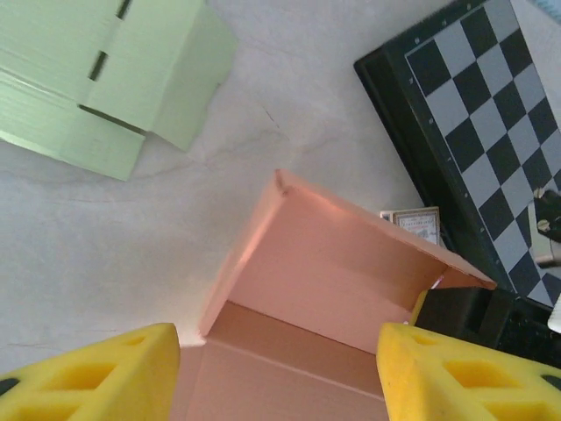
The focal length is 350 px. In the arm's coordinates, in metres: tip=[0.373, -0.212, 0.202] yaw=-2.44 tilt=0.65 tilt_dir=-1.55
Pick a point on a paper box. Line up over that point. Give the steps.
Paper box: pixel (98, 74)
Where the gripper would land: (170, 268)
Offset right in the image ≈ -0.049 m
Offset up in the image ≈ 0.128 m
Image right, in the arm's axes = (cos(yaw), sin(yaw)) = (cos(-2.44), sin(-2.44)) = (-0.764, -0.645)
Image up, in the arm's axes = (-sin(yaw), cos(yaw)) = (0.645, -0.764)
Move = offset right × image right + offset up × image up = -0.049 × (-0.764, -0.645) + 0.128 × (0.645, -0.764) = (0.120, -0.066) m
New position = tip + move = (0.373, -0.212) + (0.120, -0.066) = (0.493, -0.278) m
Distance to move = √(0.120² + (-0.066)²) = 0.137 m
Lined up already (within 0.02 m)? 0.137 ≥ 0.02, so no
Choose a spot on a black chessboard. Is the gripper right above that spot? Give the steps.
Black chessboard: pixel (454, 88)
Where the gripper would land: (170, 268)
Offset right in the image ≈ 0.242 m
Offset up in the image ≈ 0.155 m
Image right, in the arm's axes = (cos(yaw), sin(yaw)) = (cos(-2.44), sin(-2.44)) = (-0.764, -0.645)
Image up, in the arm's axes = (-sin(yaw), cos(yaw)) = (0.645, -0.764)
Move = offset right × image right + offset up × image up = 0.242 × (-0.764, -0.645) + 0.155 × (0.645, -0.764) = (-0.085, -0.275) m
New position = tip + move = (0.373, -0.212) + (-0.085, -0.275) = (0.288, -0.487) m
Distance to move = √((-0.085)² + (-0.275)²) = 0.288 m
Lined up (within 0.02 m)? 0.288 ≥ 0.02, so no
